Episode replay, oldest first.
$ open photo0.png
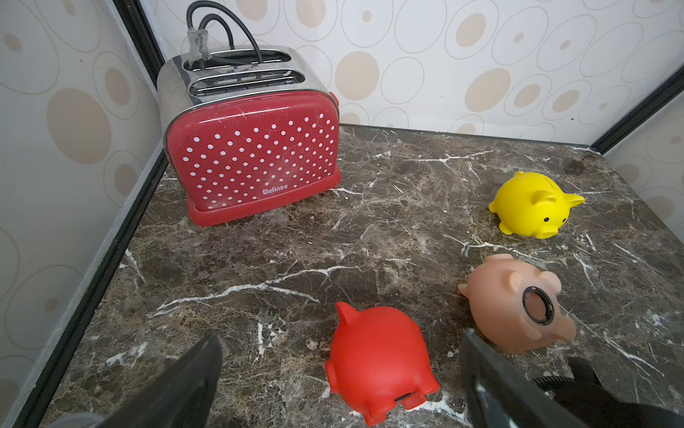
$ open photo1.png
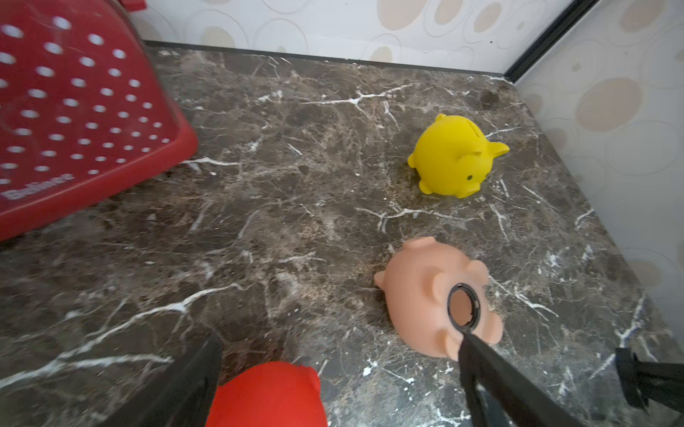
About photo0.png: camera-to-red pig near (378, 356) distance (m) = 0.25
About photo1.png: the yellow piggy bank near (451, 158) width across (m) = 0.11
